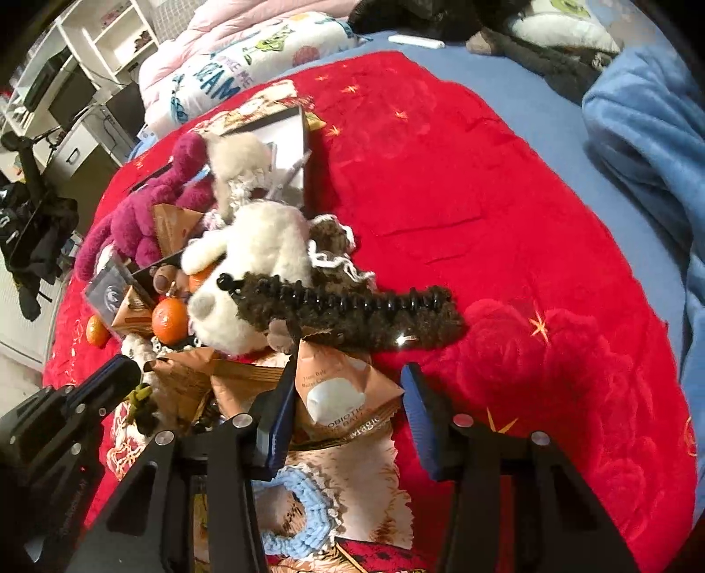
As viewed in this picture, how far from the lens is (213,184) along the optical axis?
250 mm

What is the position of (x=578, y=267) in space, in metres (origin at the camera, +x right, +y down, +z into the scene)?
(0.160, -0.023, 0.141)

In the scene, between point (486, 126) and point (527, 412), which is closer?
point (527, 412)

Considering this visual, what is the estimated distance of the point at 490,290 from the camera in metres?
0.155

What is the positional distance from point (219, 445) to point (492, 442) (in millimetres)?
80

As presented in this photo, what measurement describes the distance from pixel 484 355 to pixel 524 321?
0.114 feet

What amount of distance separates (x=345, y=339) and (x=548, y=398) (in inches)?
4.72

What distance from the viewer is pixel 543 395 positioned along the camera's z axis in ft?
0.386

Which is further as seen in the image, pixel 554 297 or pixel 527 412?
pixel 554 297

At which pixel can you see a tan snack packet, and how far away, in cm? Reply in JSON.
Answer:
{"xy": [339, 392], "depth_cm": 9.3}

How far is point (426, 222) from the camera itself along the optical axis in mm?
189

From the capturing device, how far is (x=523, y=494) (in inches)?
2.03

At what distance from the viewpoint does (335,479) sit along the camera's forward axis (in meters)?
0.122

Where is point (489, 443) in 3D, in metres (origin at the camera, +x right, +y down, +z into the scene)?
(0.040, 0.042, 0.064)

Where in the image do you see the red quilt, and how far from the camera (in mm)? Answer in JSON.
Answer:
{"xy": [484, 176], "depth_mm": 194}

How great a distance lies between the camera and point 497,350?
0.137 metres

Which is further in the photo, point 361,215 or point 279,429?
point 361,215

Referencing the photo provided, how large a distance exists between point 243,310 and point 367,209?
0.130 m

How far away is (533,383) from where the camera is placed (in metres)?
0.122
